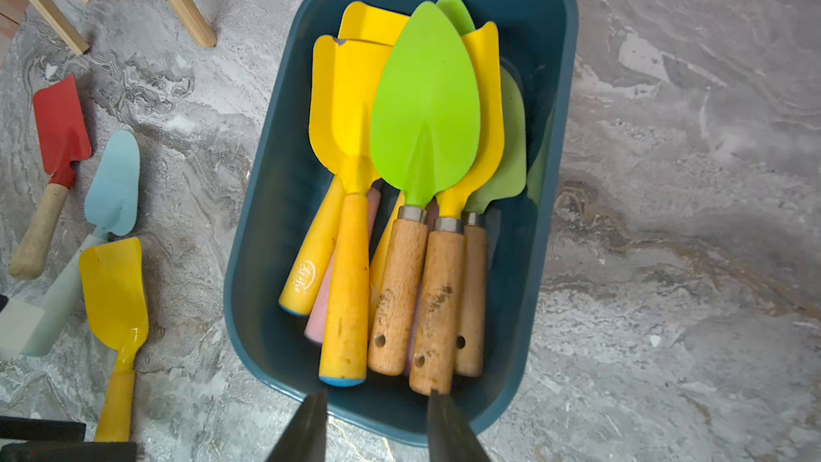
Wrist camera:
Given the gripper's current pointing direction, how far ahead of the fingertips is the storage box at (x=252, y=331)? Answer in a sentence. The approach depth from the fingertips to the storage box at (x=252, y=331) is about 8.6cm.
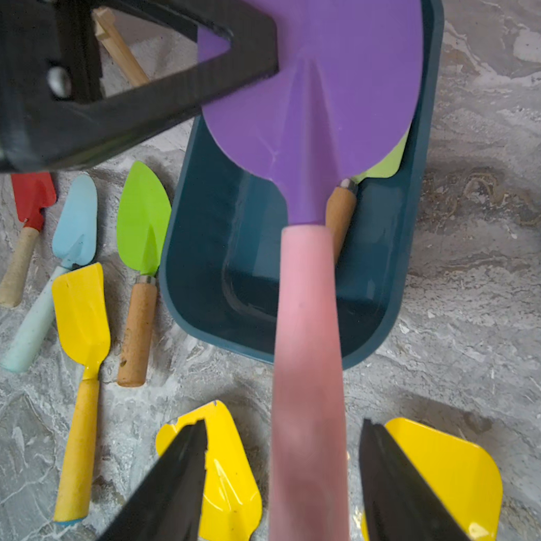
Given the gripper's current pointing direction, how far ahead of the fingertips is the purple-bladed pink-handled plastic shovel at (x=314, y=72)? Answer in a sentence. The approach depth from the fingertips to the purple-bladed pink-handled plastic shovel at (x=314, y=72) is about 6.4cm.
